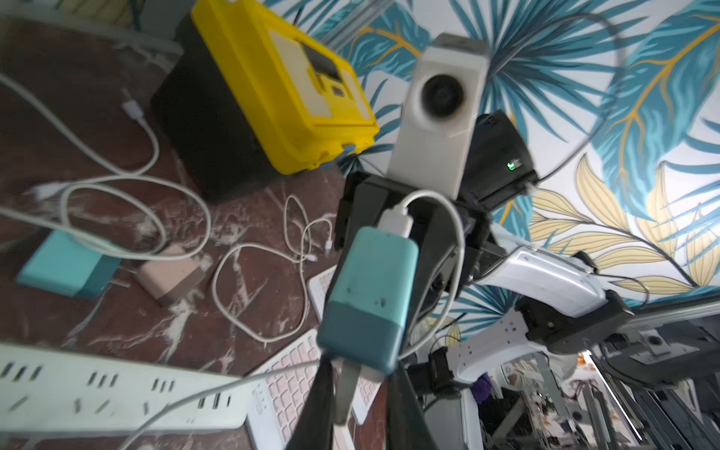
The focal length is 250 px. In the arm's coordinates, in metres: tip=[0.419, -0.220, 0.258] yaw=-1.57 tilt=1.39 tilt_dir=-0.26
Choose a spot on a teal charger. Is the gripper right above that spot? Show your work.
Teal charger: pixel (361, 330)
Going straight down, the gripper lands at: (111, 425)
Gap right in the picture ≈ -0.020 m, ignoring height (the point only appears right of the landing spot because of the viewpoint)
Gap up in the picture ≈ 0.003 m
Picture right, in the arm's axes = (cos(yaw), sin(yaw)) = (cos(-1.57), sin(-1.57)) = (0.001, -1.000)
Picture up, in the arm's axes = (-sin(yaw), cos(yaw)) = (1.000, 0.001)
Move = gap right · picture right + gap up · picture up = -0.020 · (0.001, -1.000) + 0.003 · (1.000, 0.001) = (0.003, 0.020) m
New position = tip + move = (0.419, -0.220) + (0.003, 0.020) = (0.422, -0.200) m
Length of the move = √(0.003² + 0.020²) = 0.02022 m
Lined up (within 0.02 m)? 0.02022 ≥ 0.02, so no
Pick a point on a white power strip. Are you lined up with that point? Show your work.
White power strip: pixel (66, 392)
Going straight down, the gripper lands at: (111, 425)
Gap right in the picture ≈ -0.035 m
Gap up in the picture ≈ 0.013 m
Picture right, in the arm's axes = (cos(yaw), sin(yaw)) = (cos(-1.57), sin(-1.57)) = (0.001, -1.000)
Picture up, in the arm's axes = (-sin(yaw), cos(yaw)) = (1.000, 0.001)
Move = gap right · picture right + gap up · picture up = -0.035 · (0.001, -1.000) + 0.013 · (1.000, 0.001) = (0.013, 0.035) m
New position = tip + move = (0.419, -0.220) + (0.013, 0.035) = (0.432, -0.185) m
Length of the move = √(0.013² + 0.035²) = 0.037 m
Lined up (within 0.02 m)? 0.037 ≥ 0.02, so no
